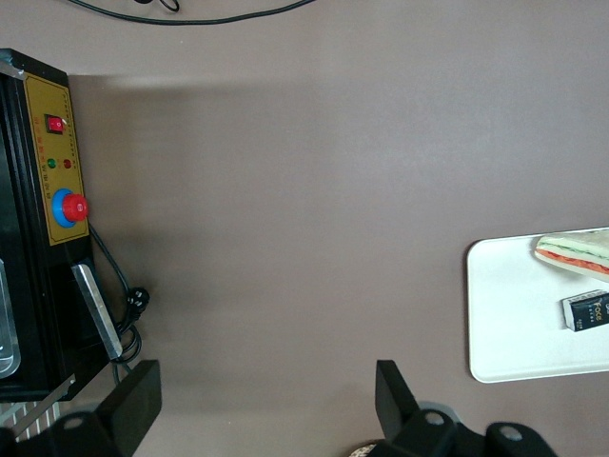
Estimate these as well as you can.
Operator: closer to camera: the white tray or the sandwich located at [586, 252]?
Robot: The sandwich.
